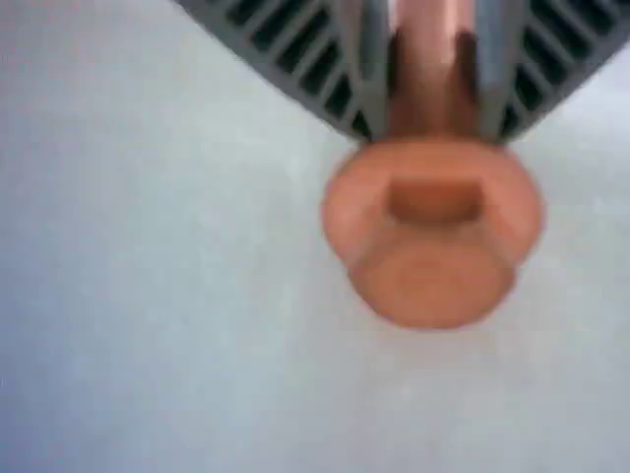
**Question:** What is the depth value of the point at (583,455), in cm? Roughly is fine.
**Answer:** 19 centimetres

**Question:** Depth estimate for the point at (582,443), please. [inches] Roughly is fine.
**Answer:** 7 inches

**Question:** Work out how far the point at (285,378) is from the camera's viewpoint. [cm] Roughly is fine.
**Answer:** 18 centimetres

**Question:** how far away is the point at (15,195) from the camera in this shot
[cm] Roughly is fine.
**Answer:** 13 centimetres

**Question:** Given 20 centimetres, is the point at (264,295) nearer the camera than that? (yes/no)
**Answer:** yes

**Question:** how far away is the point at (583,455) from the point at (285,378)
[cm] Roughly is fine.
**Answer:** 13 centimetres

